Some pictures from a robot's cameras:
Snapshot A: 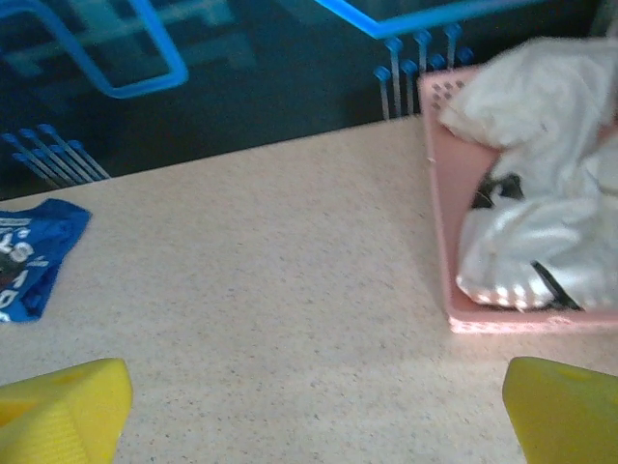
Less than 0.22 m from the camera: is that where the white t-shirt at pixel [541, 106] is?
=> No.
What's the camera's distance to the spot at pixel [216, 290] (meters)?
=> Approx. 0.500 m.
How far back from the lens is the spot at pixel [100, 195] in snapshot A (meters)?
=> Approx. 0.658 m.
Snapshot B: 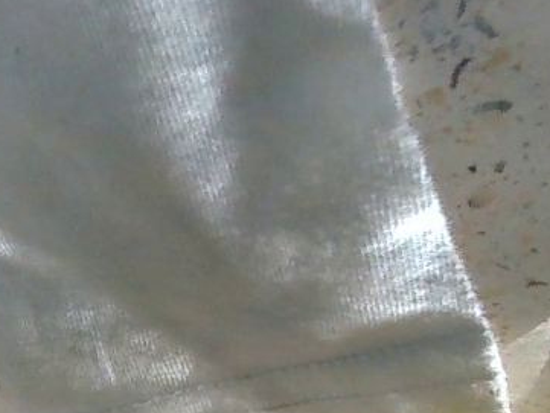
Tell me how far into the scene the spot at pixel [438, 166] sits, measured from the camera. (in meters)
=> Approx. 0.072 m.
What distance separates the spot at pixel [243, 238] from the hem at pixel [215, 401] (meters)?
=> Approx. 0.032 m.
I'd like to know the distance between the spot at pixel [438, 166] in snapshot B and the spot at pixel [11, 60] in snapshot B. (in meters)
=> Approx. 0.052 m.
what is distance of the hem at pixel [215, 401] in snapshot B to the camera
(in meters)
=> Approx. 0.094 m.
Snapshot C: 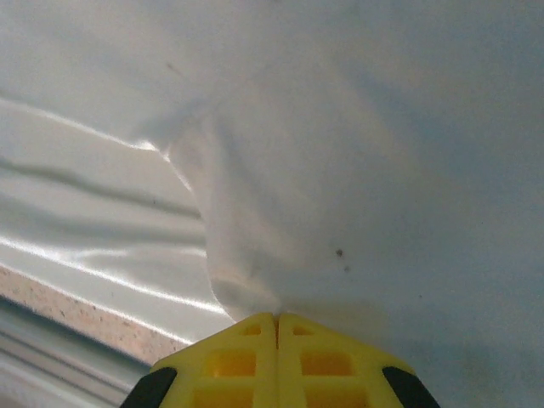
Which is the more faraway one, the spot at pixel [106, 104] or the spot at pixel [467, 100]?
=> The spot at pixel [106, 104].
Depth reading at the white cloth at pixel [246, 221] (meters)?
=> Approx. 0.125 m.
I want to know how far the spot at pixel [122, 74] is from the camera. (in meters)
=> Approx. 0.121 m.
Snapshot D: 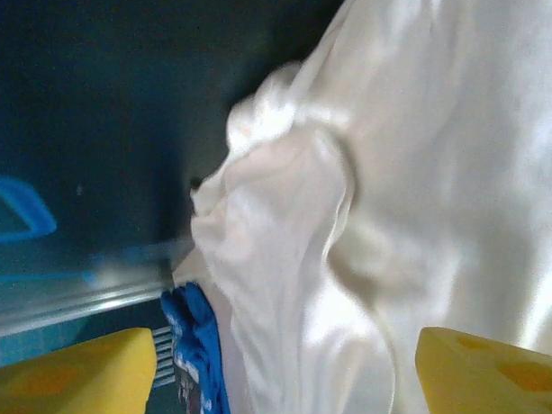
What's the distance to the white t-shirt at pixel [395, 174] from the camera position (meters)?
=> Approx. 0.134 m.
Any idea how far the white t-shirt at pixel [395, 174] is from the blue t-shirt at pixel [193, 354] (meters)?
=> Approx. 0.405 m.
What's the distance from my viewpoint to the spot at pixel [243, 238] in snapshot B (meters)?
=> Approx. 0.079 m.
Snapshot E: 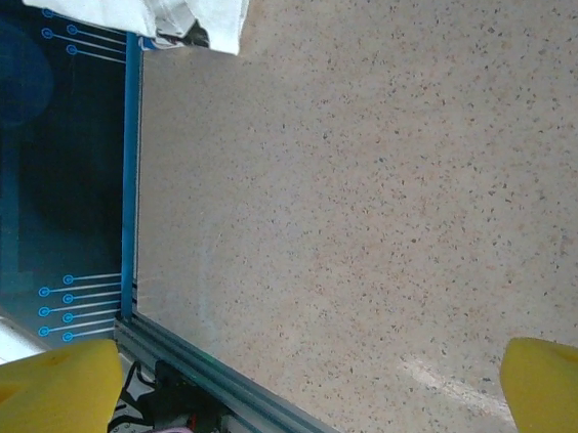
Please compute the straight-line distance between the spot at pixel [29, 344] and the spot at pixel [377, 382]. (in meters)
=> Approx. 0.351 m.
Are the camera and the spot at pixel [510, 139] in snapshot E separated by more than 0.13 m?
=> Yes.
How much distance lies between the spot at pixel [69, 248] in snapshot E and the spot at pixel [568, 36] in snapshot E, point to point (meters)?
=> Approx. 0.810 m.
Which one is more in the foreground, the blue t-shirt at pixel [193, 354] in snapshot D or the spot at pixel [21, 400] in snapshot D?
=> The spot at pixel [21, 400] in snapshot D.
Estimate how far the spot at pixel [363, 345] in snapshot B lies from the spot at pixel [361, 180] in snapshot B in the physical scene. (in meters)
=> Approx. 0.026 m.
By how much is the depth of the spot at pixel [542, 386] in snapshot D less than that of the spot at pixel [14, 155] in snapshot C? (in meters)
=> 0.095 m.
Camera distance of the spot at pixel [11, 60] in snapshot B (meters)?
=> Approx. 0.069 m.
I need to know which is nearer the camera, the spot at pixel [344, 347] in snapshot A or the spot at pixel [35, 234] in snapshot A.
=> The spot at pixel [344, 347] in snapshot A.
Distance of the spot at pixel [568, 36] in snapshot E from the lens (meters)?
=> Approx. 0.235 m.
